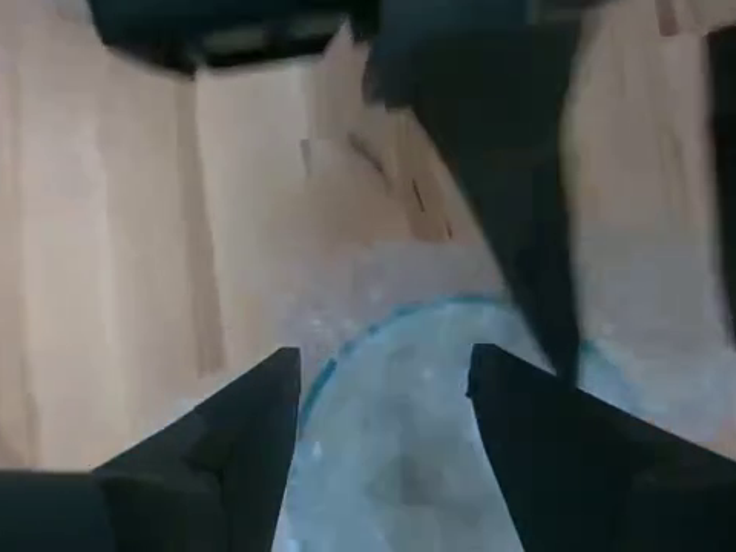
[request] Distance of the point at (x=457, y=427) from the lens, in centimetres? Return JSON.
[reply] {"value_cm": 21.2}
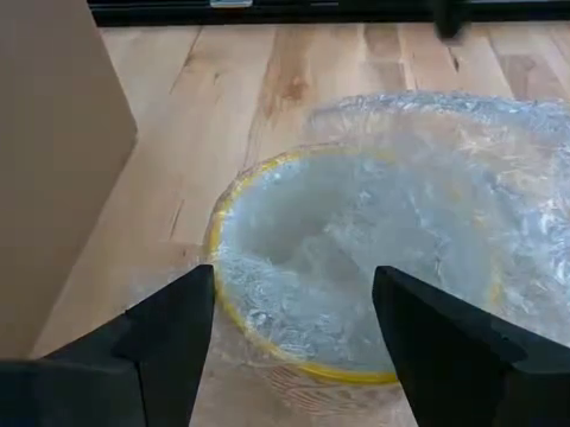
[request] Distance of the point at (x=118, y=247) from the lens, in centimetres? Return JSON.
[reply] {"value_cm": 23.2}
